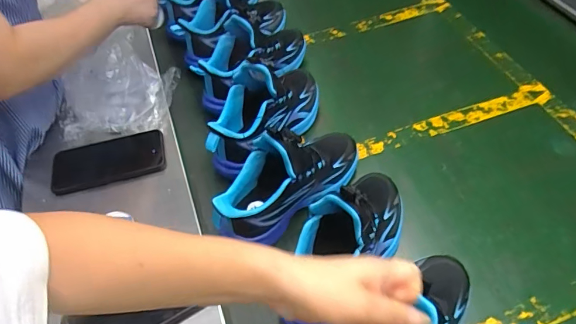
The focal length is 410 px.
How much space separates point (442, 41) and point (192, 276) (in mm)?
734

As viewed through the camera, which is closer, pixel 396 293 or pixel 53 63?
pixel 396 293

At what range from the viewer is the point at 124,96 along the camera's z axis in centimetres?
71.4

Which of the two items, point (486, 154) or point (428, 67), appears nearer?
point (486, 154)

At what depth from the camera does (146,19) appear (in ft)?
2.21

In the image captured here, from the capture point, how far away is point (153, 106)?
698 mm

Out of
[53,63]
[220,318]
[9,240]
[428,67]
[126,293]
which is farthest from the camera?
[428,67]

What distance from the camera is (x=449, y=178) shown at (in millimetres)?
615

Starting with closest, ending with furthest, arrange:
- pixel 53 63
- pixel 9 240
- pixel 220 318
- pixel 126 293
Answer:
pixel 9 240 < pixel 126 293 < pixel 220 318 < pixel 53 63

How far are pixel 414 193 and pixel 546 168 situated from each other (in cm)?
20.3

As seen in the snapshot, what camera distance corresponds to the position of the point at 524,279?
51.2 centimetres

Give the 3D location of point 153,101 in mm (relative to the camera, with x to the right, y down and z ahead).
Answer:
(-232, -105, 710)

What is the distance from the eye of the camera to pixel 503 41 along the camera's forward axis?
3.076 feet

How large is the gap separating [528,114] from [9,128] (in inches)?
32.05

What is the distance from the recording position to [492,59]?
0.78 meters

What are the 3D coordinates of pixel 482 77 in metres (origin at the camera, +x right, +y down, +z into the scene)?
(0.354, -0.154, 0.752)

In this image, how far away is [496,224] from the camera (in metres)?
0.56

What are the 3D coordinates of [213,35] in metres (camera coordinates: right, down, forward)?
(-0.129, -0.220, 0.719)

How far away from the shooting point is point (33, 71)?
508mm

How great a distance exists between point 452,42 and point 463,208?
15.58 inches

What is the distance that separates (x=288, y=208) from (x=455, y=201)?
0.808ft

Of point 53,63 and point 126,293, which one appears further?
point 53,63

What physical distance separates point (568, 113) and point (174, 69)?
0.68 m
